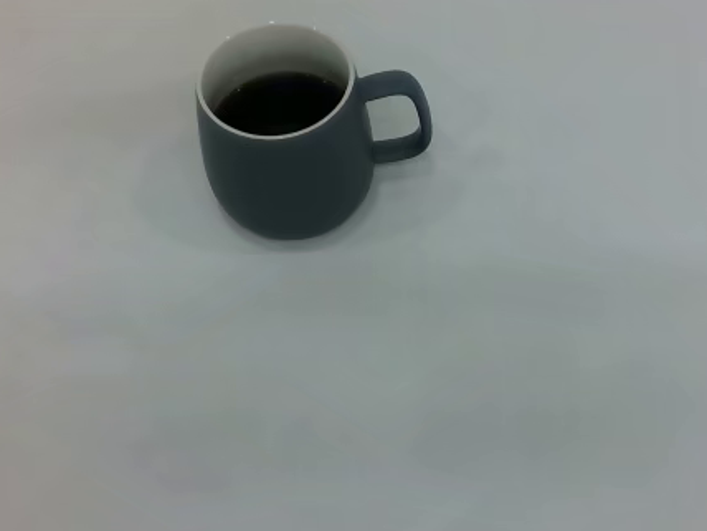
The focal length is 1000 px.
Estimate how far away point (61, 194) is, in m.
0.593
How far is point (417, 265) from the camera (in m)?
0.563
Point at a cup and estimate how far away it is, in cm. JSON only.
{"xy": [286, 159], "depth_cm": 51.5}
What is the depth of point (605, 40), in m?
0.643
